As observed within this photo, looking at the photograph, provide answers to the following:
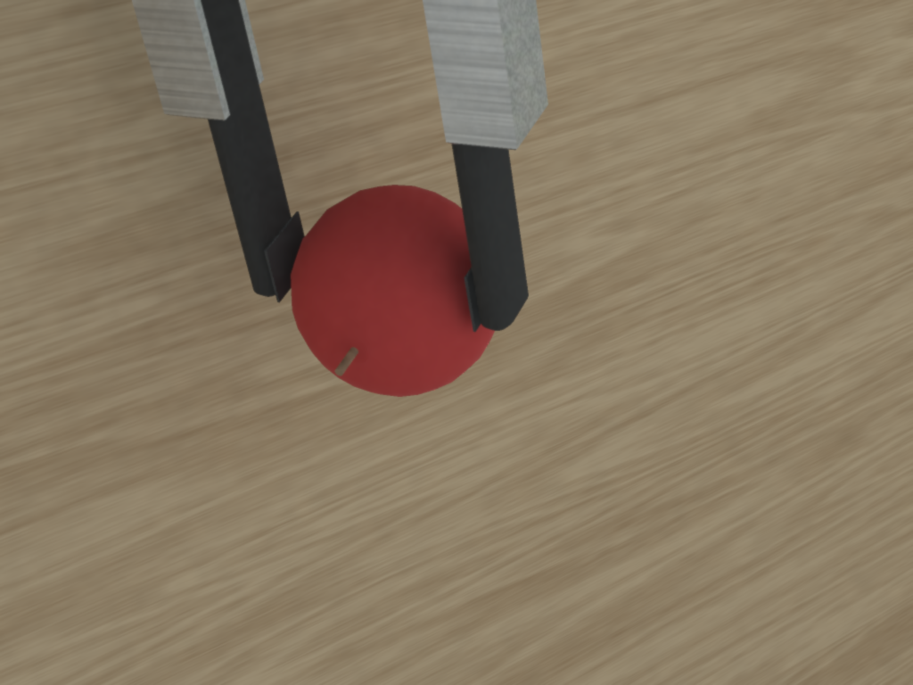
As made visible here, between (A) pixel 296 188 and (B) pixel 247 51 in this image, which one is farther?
(A) pixel 296 188

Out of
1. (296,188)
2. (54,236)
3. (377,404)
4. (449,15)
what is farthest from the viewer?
(377,404)

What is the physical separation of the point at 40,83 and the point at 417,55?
13.4 centimetres

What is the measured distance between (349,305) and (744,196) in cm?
27.1

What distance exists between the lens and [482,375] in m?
0.610

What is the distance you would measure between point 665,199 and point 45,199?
0.267 meters

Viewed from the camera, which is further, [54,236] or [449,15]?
[54,236]

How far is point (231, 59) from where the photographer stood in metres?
0.435

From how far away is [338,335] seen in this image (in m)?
0.455

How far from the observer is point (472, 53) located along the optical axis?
1.283ft

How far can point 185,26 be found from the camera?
0.423 m

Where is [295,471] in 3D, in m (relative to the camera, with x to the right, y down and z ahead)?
(-0.058, 0.046, 0.570)

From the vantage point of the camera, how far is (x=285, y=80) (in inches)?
19.70

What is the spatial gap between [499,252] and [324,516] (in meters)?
0.188

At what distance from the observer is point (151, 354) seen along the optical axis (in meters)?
0.510

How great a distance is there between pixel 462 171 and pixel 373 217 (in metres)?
0.044

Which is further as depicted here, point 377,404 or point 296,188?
point 377,404

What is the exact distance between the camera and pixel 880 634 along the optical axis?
899 mm

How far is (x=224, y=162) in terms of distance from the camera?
1.475 feet

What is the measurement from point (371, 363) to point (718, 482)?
32.3 centimetres

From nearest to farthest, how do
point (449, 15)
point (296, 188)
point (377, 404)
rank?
point (449, 15) < point (296, 188) < point (377, 404)

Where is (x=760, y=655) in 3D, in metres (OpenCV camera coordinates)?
(0.158, 0.163, 0.825)

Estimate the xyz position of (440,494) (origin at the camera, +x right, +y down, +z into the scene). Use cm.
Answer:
(-0.6, 6.0, 62.2)
